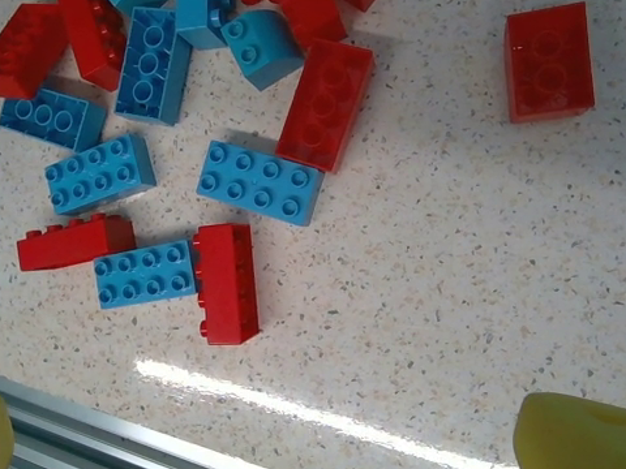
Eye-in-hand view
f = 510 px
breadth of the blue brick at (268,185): 3.1 centimetres
